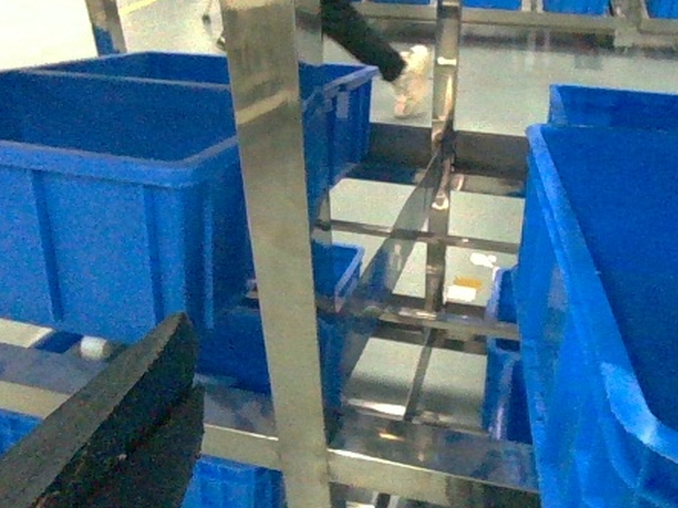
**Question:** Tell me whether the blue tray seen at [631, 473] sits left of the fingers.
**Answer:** nope

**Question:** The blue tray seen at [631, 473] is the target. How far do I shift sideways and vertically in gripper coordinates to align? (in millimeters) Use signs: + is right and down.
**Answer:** [83, 150]

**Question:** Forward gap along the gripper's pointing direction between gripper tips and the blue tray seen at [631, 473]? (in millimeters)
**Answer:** 80

